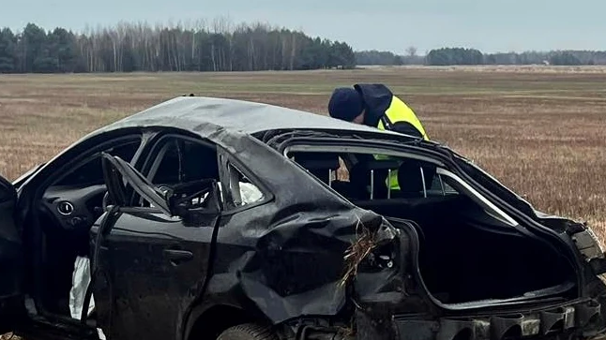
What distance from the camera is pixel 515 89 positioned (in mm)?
73454

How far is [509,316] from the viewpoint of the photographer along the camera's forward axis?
4.73 m

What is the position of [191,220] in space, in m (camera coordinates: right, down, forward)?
(-0.49, 0.23, 5.01)

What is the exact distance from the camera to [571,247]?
16.9 feet

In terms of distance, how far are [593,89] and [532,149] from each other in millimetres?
47886

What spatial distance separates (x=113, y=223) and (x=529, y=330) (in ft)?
6.64

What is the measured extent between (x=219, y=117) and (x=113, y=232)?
2.46 feet

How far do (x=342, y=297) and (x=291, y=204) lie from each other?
485 mm

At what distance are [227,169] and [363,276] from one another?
93 cm

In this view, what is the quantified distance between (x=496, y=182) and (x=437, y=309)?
4.20 feet

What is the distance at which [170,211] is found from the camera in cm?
510

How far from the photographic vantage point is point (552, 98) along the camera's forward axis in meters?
58.4

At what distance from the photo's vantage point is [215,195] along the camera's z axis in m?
5.06

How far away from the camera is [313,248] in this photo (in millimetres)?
4544

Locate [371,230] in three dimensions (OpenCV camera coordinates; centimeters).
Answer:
(27, 24, 449)

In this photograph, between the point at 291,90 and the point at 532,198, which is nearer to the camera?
the point at 532,198

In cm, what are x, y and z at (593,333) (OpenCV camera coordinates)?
(132, 75, 510)

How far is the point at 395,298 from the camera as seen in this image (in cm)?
447

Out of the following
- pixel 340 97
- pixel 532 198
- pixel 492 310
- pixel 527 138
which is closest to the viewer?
pixel 492 310

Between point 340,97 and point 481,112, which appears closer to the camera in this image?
point 340,97

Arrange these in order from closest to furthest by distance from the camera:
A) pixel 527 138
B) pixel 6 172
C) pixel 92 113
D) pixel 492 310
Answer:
pixel 492 310, pixel 6 172, pixel 527 138, pixel 92 113

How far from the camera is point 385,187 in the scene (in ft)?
19.5

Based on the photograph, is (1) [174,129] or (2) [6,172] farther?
(2) [6,172]
